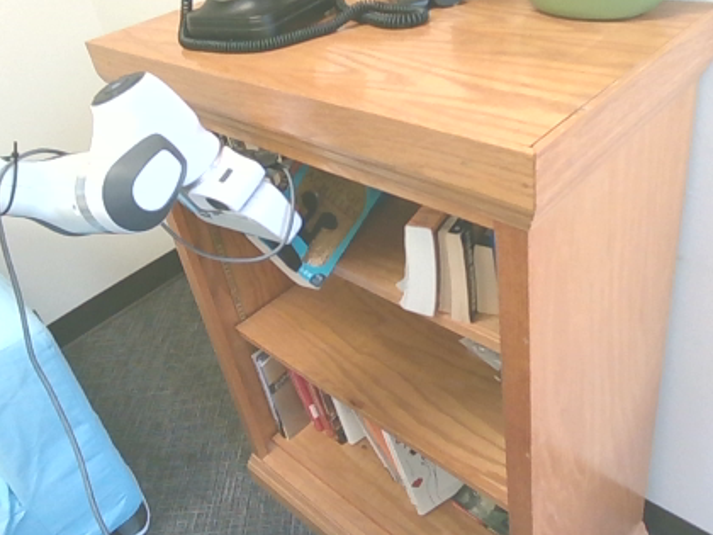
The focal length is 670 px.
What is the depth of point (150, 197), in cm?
70.1
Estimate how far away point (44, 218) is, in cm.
74.5
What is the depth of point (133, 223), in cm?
69.8
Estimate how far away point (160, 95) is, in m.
0.729
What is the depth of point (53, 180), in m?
0.738
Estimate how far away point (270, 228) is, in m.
0.790
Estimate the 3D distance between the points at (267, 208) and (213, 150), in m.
0.093
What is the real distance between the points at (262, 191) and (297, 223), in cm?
6.1
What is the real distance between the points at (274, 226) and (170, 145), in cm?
15.2
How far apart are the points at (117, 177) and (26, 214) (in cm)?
13.4
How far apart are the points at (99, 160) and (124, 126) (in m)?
0.045
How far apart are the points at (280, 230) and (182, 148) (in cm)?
14.8
